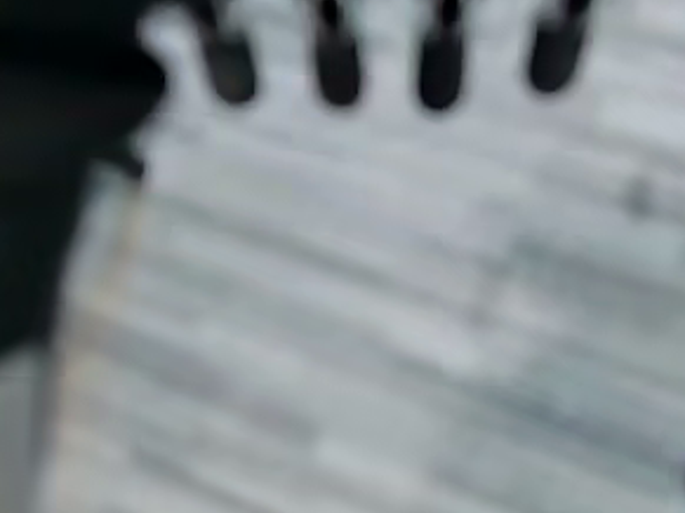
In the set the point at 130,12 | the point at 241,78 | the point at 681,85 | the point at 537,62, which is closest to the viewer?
the point at 130,12

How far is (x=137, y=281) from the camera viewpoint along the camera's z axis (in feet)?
2.542

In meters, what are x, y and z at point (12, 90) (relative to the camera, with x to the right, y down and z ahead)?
(-0.032, -0.016, 0.075)

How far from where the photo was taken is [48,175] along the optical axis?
0.344ft

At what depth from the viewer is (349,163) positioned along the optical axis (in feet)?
2.430

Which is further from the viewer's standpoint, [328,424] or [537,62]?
[328,424]

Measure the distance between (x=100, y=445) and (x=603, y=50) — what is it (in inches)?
24.32

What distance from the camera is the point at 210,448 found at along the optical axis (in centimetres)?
71.1

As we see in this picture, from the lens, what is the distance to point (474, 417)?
2.139 ft

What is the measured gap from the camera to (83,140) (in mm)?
99

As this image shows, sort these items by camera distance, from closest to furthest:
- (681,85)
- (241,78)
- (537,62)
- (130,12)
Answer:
(130,12)
(537,62)
(241,78)
(681,85)

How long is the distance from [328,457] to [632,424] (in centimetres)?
26.7

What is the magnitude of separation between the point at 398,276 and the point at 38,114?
2.061 ft

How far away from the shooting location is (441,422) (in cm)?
65.9

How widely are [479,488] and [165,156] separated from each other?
0.461 m

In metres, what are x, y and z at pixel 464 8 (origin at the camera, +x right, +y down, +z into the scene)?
(0.024, -0.050, 0.144)

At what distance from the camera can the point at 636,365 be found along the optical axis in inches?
24.63

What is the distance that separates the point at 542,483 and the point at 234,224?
38.2cm

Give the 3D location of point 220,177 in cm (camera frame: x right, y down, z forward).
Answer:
(-12.5, -8.3, 77.7)

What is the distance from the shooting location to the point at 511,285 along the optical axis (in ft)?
2.195

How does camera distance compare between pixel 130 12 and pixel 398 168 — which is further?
pixel 398 168

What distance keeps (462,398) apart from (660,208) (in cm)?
24.9
